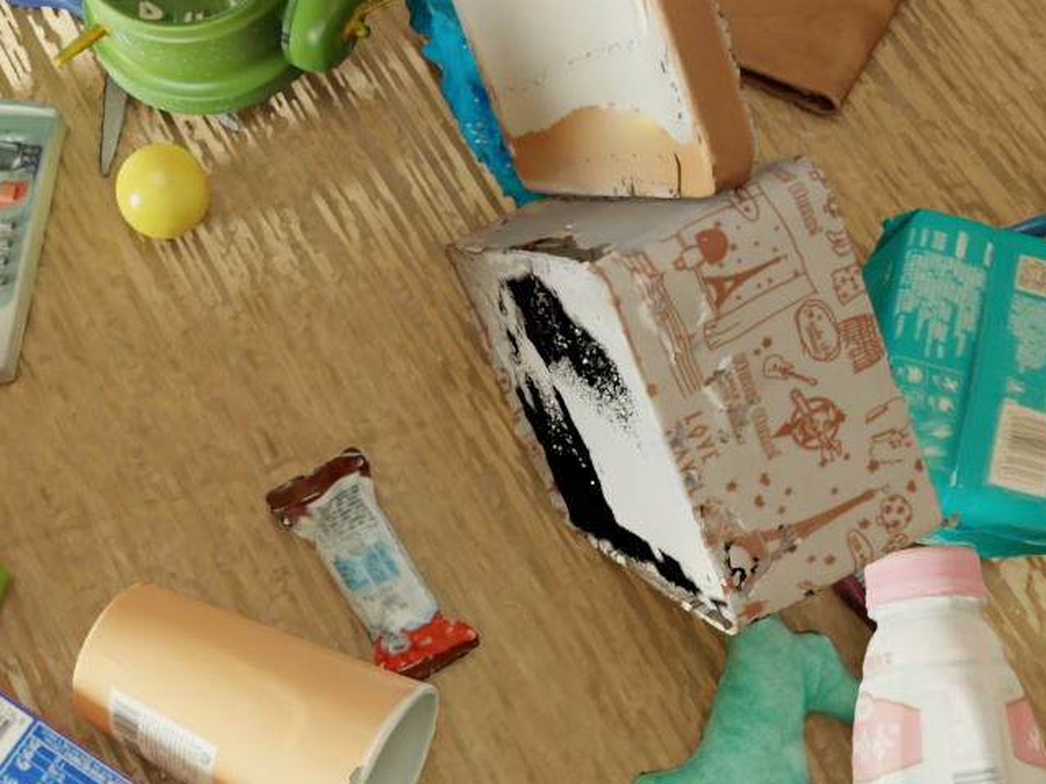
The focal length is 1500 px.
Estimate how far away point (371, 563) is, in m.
0.58
